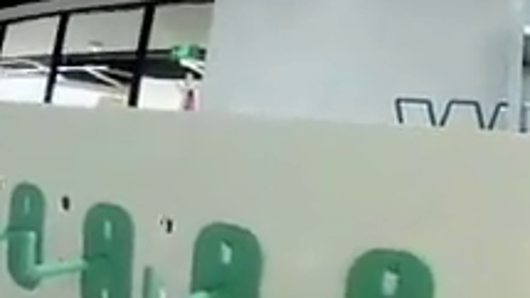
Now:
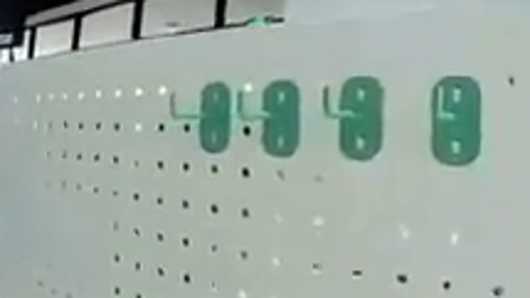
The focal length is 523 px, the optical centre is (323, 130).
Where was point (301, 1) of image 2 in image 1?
[228, 36]
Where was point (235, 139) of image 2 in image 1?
[48, 273]
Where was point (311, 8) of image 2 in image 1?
[239, 49]
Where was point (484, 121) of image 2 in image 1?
out of view
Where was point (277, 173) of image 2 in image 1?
out of view
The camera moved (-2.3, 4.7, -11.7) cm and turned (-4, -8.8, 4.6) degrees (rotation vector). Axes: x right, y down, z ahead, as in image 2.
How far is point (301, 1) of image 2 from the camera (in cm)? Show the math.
In image 1: (228, 36)
Lens distortion: small
With the camera's turn undone = (228, 36) rotated by (4, 8.8, -4.6) degrees = (300, 4)
Parallax in y = 4 − 1 = 3 px, too small to triangulate
Depth by eye ≈ 310.7 cm
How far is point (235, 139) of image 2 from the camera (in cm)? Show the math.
In image 1: (48, 273)
Lens distortion: too large to triangulate
Depth by eye ≈ 32.2 cm
